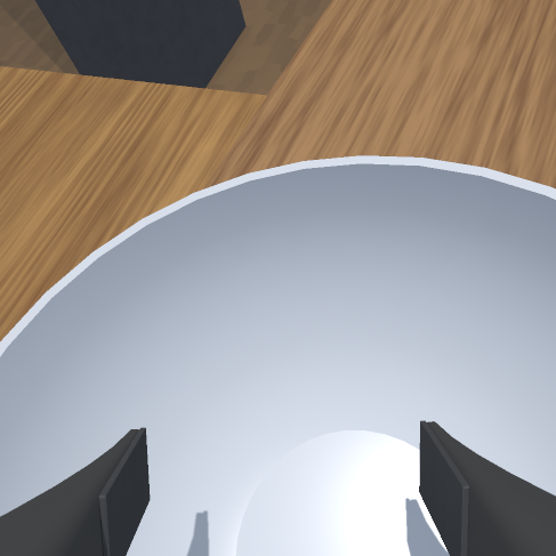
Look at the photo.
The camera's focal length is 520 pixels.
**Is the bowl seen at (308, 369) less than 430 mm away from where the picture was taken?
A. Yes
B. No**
A

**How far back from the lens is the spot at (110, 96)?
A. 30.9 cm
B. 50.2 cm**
A

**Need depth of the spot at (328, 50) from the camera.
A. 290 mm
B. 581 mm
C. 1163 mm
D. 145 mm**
A

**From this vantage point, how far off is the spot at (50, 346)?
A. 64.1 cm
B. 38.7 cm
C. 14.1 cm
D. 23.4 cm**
C

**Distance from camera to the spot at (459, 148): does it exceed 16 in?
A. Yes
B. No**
B

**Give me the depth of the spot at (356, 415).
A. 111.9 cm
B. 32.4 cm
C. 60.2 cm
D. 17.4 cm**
D

